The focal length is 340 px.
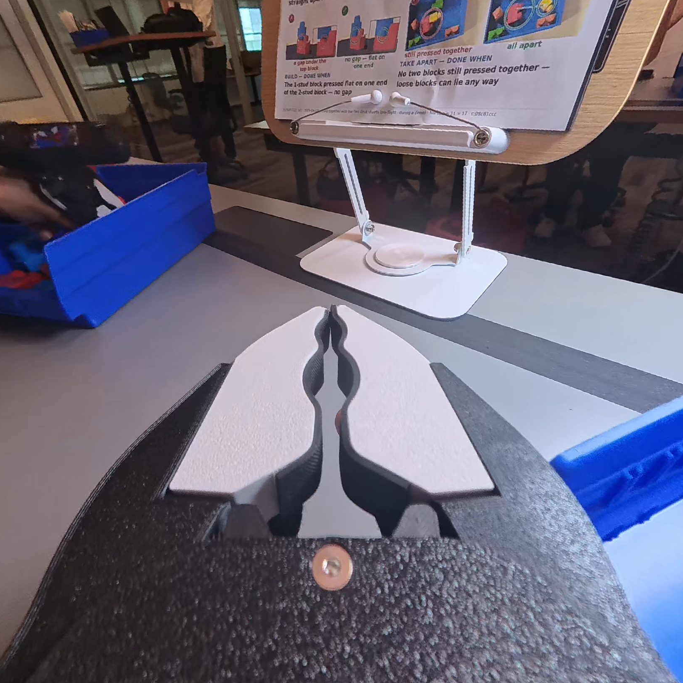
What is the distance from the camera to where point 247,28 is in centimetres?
478.6

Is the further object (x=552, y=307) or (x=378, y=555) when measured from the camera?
(x=552, y=307)

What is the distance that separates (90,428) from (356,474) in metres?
0.287

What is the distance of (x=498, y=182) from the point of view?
2722mm

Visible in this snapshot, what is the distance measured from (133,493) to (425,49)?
0.344 m

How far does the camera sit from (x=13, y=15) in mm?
4634

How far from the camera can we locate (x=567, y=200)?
1.985m

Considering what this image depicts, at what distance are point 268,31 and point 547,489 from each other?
1.498 feet

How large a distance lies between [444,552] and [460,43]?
0.328 m

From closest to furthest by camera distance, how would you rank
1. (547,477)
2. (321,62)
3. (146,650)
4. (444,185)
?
(146,650), (547,477), (321,62), (444,185)

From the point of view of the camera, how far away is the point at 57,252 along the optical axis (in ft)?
1.002

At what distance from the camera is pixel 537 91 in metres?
0.231

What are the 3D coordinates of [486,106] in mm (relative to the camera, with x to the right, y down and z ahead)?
(108, -176, 250)

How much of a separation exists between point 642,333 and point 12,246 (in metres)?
0.711

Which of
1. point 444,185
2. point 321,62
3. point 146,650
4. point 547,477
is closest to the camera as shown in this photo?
point 146,650

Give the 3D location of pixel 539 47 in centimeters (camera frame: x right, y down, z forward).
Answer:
(13.2, -19.7, 22.3)

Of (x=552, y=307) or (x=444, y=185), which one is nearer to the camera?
(x=552, y=307)

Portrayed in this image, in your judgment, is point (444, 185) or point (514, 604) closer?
point (514, 604)

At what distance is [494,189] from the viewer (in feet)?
8.488

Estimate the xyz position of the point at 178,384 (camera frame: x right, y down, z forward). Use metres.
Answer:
(-0.145, 0.038, 0.297)

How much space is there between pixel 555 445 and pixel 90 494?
0.314 m

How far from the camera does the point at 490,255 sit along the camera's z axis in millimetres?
424

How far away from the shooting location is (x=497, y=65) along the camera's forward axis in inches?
9.42
